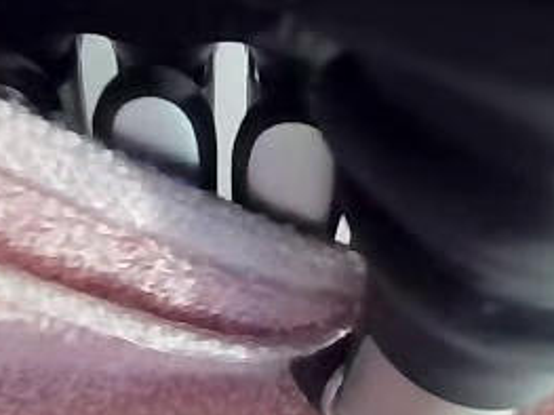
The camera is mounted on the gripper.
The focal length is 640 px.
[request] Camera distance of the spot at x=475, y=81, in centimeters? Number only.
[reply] 5.9
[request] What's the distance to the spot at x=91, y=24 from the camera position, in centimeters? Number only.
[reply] 10.8
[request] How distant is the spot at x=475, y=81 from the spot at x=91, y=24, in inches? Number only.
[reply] 2.8
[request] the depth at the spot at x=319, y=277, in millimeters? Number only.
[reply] 118
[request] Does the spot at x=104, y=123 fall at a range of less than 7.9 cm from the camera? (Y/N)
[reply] N
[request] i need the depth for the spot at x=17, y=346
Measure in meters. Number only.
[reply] 0.122
